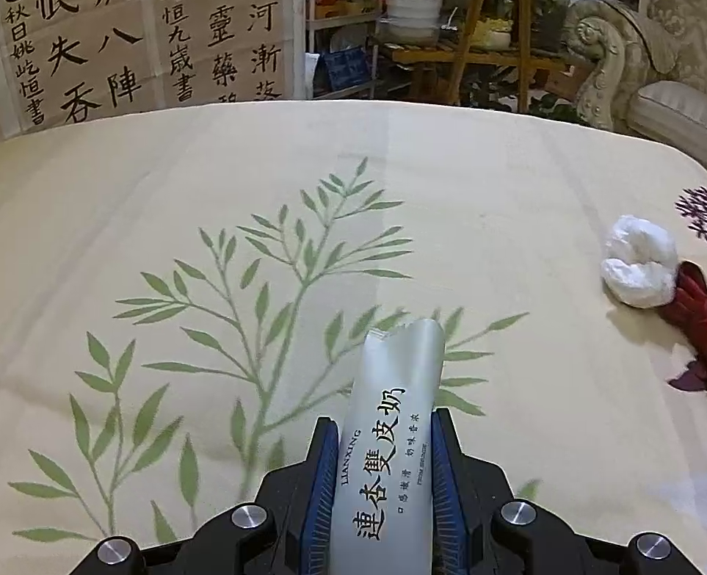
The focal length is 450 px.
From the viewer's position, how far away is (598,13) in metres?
1.194

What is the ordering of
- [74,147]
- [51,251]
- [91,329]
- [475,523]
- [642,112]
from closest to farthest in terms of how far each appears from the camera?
[475,523]
[91,329]
[51,251]
[74,147]
[642,112]

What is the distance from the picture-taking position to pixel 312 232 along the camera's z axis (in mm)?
226

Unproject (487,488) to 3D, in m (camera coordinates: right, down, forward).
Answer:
(0.027, 0.041, 0.082)

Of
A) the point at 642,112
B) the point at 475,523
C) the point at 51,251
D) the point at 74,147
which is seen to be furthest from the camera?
the point at 642,112

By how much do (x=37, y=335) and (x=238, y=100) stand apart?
0.863 meters

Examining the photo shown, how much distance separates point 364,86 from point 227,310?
1371 mm

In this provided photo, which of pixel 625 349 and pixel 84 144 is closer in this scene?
pixel 625 349

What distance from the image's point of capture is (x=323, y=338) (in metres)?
0.175

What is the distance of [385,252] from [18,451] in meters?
0.185

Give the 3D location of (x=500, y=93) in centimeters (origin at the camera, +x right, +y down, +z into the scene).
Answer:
(43.0, -59.0, 121.6)

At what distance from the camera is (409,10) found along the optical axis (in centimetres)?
98.7

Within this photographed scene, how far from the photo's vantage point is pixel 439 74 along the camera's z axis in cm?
114.9

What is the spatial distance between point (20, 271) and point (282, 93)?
878mm

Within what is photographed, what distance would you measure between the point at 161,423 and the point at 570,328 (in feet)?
0.555

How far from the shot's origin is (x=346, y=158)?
0.285 m

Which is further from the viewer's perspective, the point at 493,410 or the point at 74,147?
the point at 74,147

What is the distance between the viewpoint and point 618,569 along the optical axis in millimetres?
58

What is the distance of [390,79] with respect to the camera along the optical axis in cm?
140.2

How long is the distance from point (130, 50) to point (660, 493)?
0.917m

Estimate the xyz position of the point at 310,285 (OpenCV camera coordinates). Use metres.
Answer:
(-0.019, -0.001, 0.197)

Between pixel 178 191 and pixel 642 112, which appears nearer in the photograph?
pixel 178 191

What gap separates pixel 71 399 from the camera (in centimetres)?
14.8
